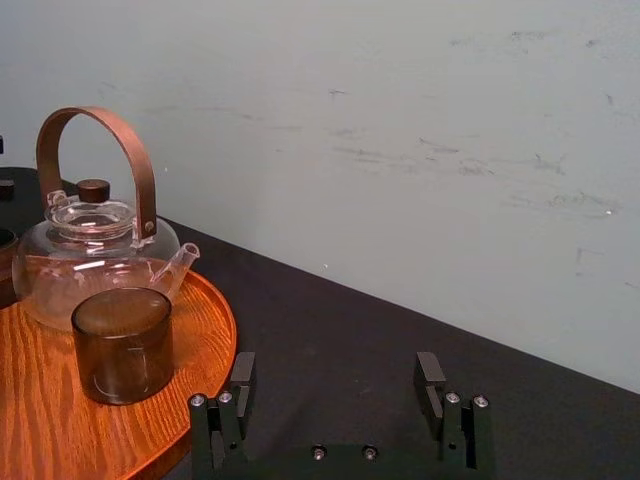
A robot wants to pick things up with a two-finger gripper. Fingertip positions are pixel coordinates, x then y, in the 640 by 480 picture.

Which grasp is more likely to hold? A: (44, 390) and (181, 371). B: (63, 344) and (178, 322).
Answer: B

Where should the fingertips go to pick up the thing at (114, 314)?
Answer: [[56, 353], [187, 332]]

